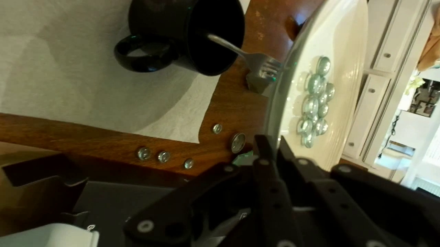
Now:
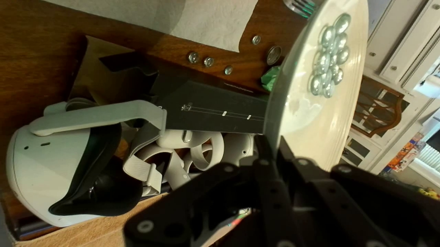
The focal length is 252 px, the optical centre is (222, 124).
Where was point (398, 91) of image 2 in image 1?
[362, 165]
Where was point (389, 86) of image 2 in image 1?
[352, 161]
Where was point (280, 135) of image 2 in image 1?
moved
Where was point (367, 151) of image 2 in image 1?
hidden
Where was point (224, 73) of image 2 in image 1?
[184, 168]
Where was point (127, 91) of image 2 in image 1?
[43, 209]
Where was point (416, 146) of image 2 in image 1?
hidden
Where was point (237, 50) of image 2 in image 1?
[197, 141]
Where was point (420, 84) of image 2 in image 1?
[379, 157]
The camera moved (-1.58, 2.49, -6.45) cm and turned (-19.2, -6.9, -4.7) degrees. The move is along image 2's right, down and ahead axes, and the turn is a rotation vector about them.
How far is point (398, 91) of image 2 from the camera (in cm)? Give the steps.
In image 1: (362, 165)
Lens distortion: small
Without the rotation = (362, 165) rotated by (19.2, 6.9, 4.7) degrees = (403, 93)
Parallax in x = 403 − 398 = 5 px, too small to triangulate
Depth by eye ≈ 185.9 cm
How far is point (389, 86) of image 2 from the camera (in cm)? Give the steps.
In image 1: (352, 161)
Lens distortion: small
Without the rotation = (352, 161) rotated by (19.2, 6.9, 4.7) degrees = (393, 88)
Parallax in x = 393 − 389 = 4 px, too small to triangulate
Depth by eye ≈ 187.7 cm
